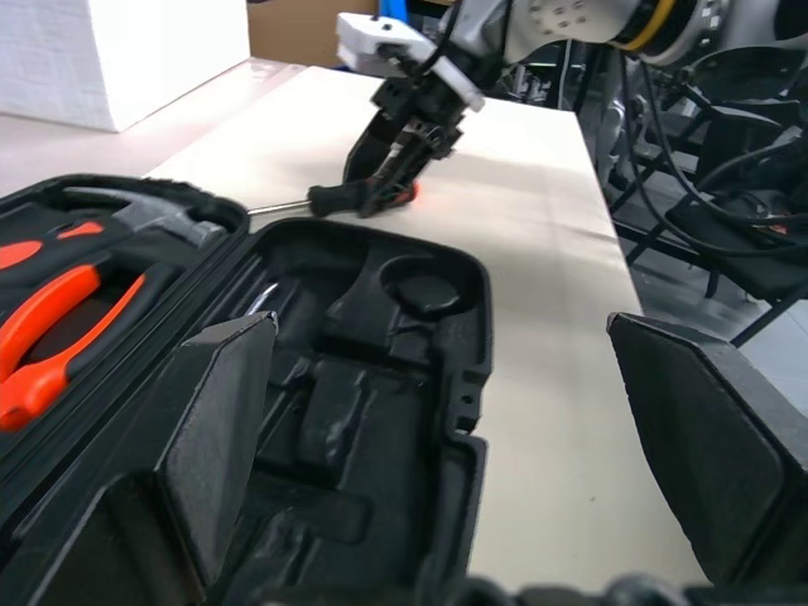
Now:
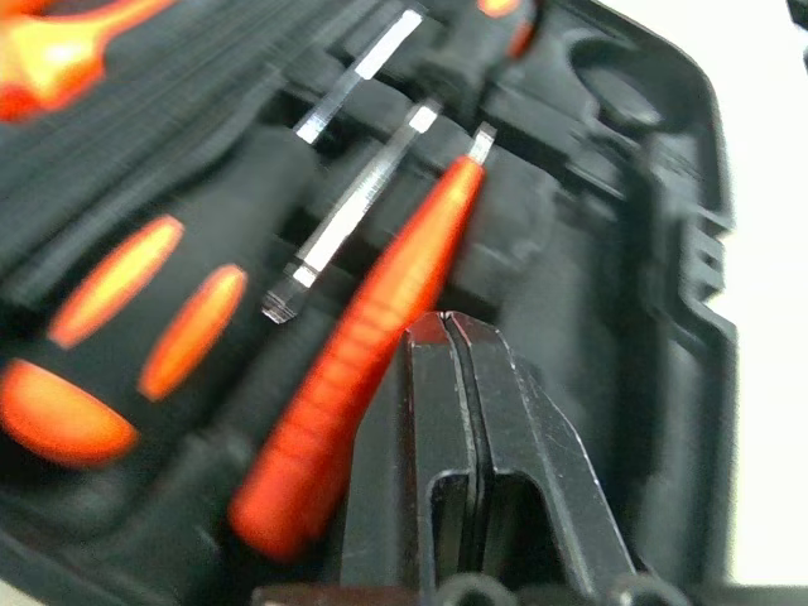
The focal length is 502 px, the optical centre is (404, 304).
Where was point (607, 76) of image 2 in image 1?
[416, 282]
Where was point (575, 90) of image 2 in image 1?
[383, 303]
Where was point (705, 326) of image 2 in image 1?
[462, 445]
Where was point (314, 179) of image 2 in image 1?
hidden
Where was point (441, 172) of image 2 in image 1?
[286, 387]
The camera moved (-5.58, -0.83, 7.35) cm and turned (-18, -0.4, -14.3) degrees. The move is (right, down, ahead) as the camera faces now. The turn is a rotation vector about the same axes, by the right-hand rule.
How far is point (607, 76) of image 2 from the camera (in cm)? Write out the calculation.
Same point in image 1: (416, 282)
Lens distortion: small
Corrected for the turn = (416, 282) rotated by (18, 0.4, 14.3) degrees = (446, 122)
Parallax in x = 446 - 607 = -161 px
Pixels from centre = 446 - 404 = 42 px
Depth = (focal length × move right - pixels from centre × move ahead) / parallax = (502 × (-5.58) - 42 × 7.35) / (-161) = (-2801.16 - 308.7) / (-161) = -3109.86 / (-161) = 19.3 cm
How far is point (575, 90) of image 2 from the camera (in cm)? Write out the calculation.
Same point in image 1: (383, 303)
Lens distortion: small
Corrected for the turn = (383, 303) rotated by (18, 0.4, 14.3) degrees = (407, 136)
Parallax in x = 407 - 575 = -168 px
Pixels from centre = 407 - 404 = 3 px
Depth = (focal length × move right - pixels from centre × move ahead) / parallax = (502 × (-5.58) - 3 × 7.35) / (-168) = (-2801.16 - 22.05) / (-168) = -2823.21 / (-168) = 16.8 cm
